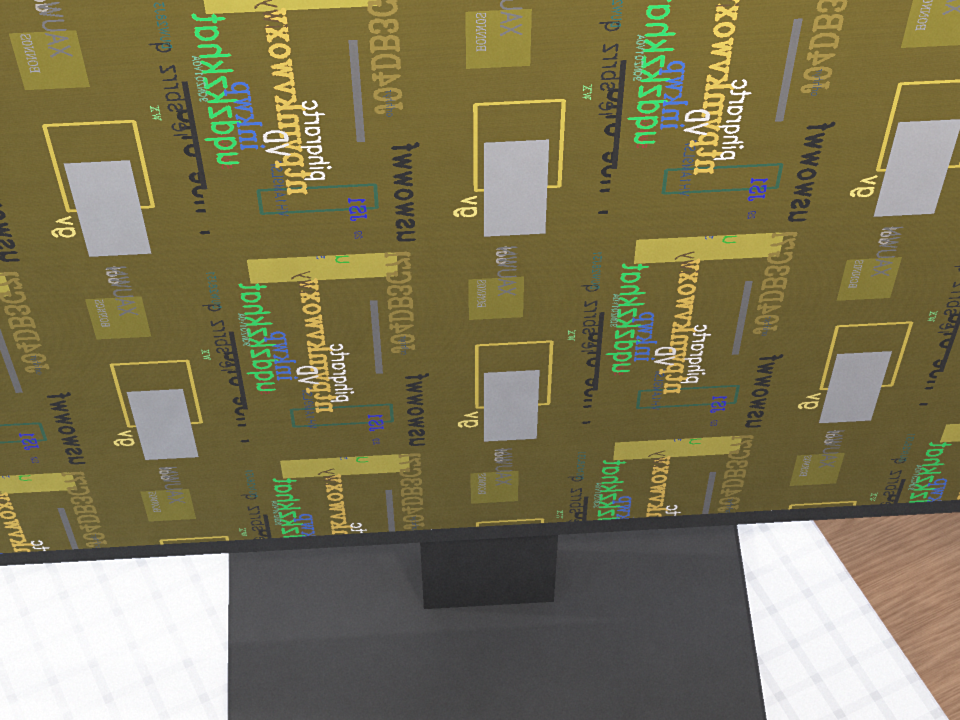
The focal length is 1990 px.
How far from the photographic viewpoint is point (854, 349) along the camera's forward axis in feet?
2.213

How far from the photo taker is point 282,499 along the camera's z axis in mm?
734

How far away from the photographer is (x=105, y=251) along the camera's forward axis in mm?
603

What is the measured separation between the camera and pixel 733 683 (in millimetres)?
819

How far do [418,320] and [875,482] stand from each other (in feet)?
0.686

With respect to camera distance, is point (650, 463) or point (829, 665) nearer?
point (650, 463)

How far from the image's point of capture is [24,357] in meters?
0.647

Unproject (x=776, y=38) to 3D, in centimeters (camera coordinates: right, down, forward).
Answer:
(8.1, -8.8, 54.3)

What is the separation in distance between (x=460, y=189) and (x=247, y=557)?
31.0 cm

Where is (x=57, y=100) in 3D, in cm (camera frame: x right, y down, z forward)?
(-11.6, -7.1, 54.6)

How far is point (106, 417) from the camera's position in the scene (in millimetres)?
680

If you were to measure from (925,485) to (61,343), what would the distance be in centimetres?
32.9

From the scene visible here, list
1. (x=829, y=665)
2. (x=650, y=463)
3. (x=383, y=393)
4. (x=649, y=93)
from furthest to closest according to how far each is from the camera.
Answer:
(x=829, y=665) > (x=650, y=463) > (x=383, y=393) > (x=649, y=93)

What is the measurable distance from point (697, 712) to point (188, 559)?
0.750 feet

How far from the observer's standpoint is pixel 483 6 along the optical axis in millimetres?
526

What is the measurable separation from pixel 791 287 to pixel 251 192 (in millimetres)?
179

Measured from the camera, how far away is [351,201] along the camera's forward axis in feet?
1.938

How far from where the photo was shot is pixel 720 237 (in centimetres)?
61.7

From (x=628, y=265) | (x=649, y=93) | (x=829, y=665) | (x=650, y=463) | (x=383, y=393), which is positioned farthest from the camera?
(x=829, y=665)

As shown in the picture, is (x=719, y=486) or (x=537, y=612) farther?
(x=537, y=612)

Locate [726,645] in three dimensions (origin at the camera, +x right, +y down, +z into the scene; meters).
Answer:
(0.103, 0.119, 0.828)

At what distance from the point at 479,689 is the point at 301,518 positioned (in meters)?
0.123
